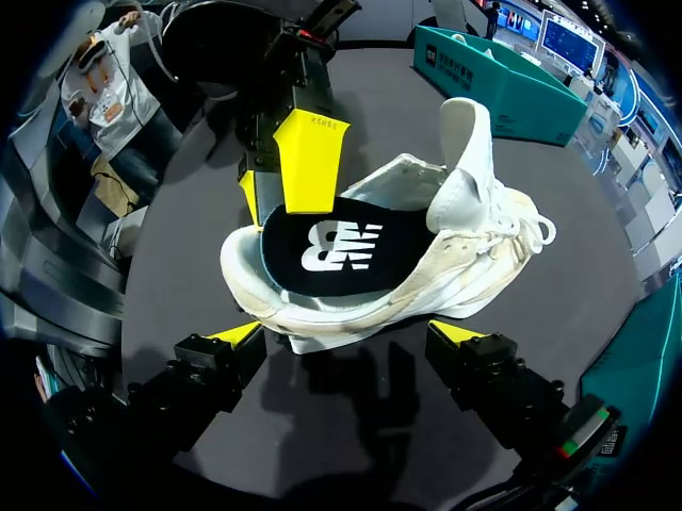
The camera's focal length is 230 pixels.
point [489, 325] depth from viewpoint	179 mm
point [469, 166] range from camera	76 mm
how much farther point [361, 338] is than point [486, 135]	109 mm
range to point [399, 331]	188 mm
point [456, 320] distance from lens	185 mm
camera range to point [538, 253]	207 mm
